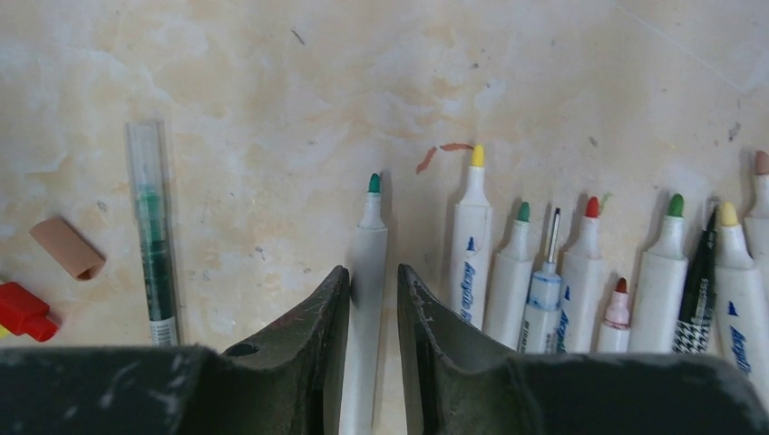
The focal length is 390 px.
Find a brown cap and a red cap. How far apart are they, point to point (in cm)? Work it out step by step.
Brown cap: pixel (66, 247), depth ≈ 16.9 cm
Red cap: pixel (23, 310), depth ≈ 17.8 cm
Difference in the image plane ≈ 4.0 cm
Depth difference = 17.8 - 16.9 = 0.9 cm
Distance = sqrt(difference in the image plane^2 + depth difference^2) = sqrt(4.0^2 + 0.9^2) = 4.1 cm
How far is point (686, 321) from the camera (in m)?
0.128
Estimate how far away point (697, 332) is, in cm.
12.7
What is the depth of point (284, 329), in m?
0.089
